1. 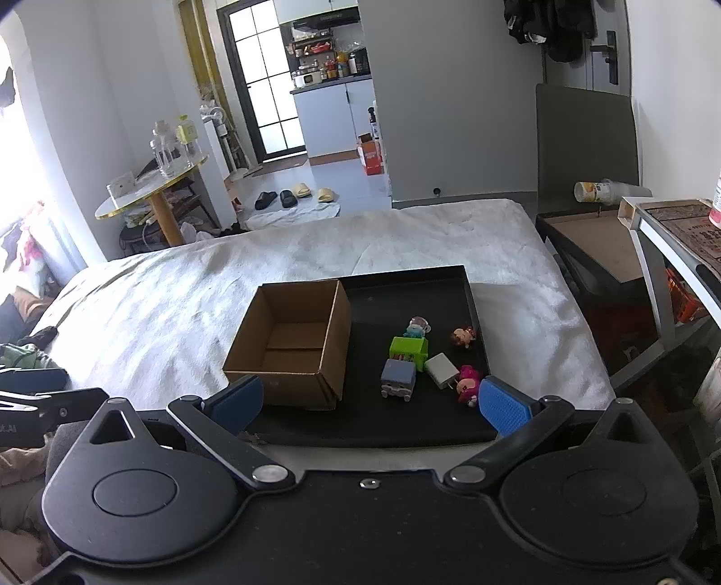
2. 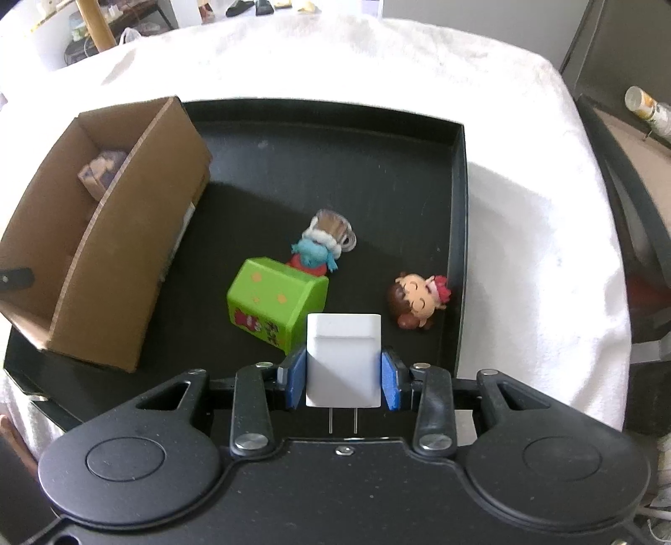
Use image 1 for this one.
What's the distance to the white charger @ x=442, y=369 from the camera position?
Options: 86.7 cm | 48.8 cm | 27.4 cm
48.8 cm
